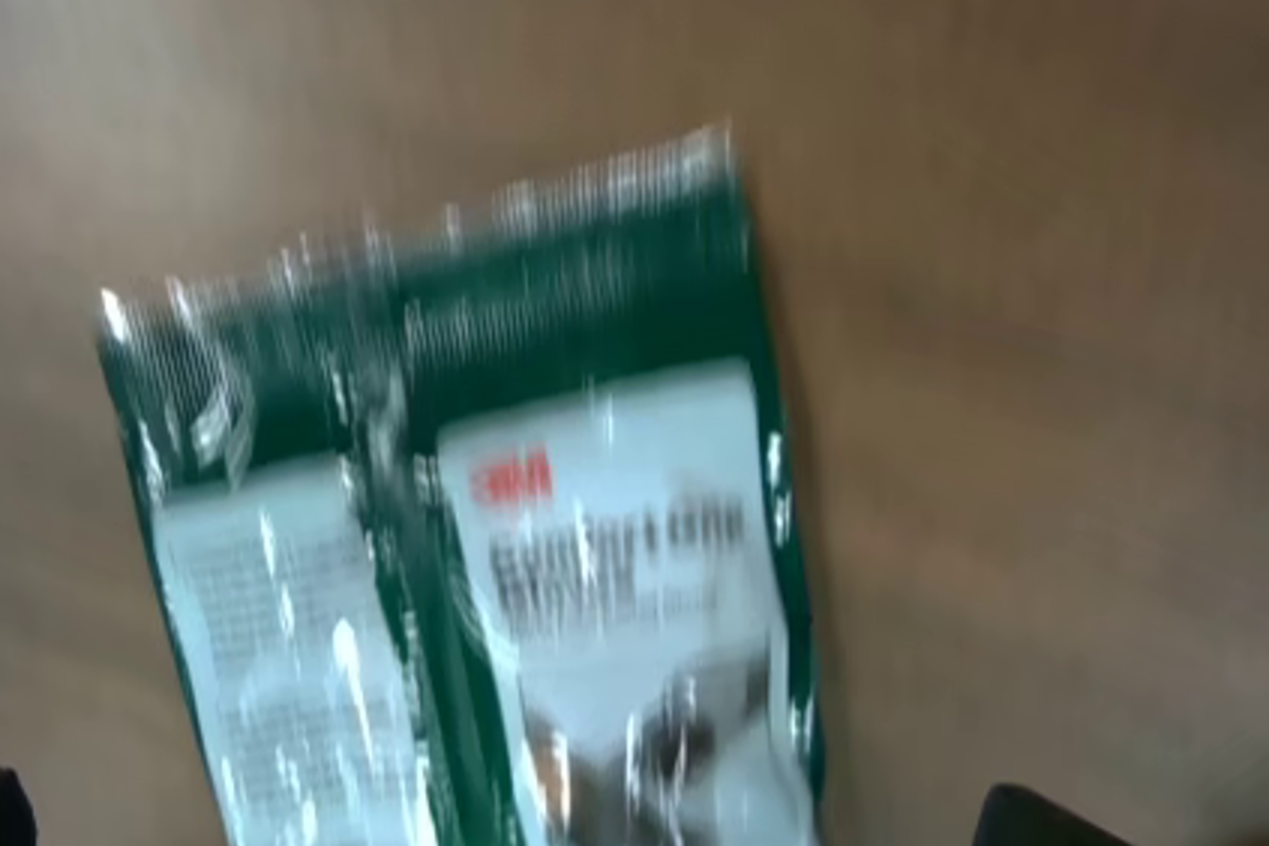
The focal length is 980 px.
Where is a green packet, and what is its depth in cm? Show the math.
Position in the image: (460, 442)
Opposite edges: (183, 678), (801, 570)
Size in the image = √((801 - 183)² + (678 - 570)²) = 627 px
True size ≈ 12.9 cm
Depth = focal length · true size / size in the image = 980 · 12.9 / 627 = 20.2 cm
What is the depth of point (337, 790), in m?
0.20
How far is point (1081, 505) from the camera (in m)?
0.19
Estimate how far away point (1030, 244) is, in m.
0.18
